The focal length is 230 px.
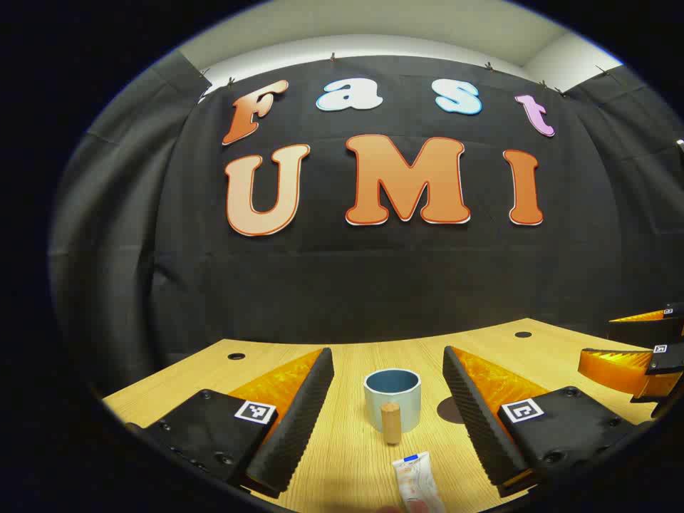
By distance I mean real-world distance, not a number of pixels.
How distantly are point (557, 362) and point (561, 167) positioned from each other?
95.9 centimetres

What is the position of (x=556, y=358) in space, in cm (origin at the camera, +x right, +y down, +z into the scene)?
(48.7, 28.2, 30.2)

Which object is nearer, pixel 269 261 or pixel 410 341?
pixel 410 341

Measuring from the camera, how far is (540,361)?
32.2 cm

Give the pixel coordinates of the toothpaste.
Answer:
(416, 481)

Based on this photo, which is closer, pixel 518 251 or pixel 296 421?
pixel 296 421

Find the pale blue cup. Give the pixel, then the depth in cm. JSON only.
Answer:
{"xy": [392, 399], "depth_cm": 23.9}

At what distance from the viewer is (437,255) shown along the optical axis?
2.240ft

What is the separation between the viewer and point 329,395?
15.18 inches

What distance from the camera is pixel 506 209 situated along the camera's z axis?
0.645 metres

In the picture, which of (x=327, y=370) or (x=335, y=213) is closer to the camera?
(x=327, y=370)

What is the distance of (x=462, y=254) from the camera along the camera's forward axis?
0.672 metres

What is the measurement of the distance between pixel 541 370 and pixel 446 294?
42.4 cm

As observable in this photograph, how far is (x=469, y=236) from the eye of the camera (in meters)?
0.669

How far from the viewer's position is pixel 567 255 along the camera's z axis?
58.9 centimetres

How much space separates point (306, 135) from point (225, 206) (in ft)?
1.395

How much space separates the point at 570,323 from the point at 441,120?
113.8cm

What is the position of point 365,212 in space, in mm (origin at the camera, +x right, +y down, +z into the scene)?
(70, -156, 702)

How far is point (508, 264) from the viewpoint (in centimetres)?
64.0
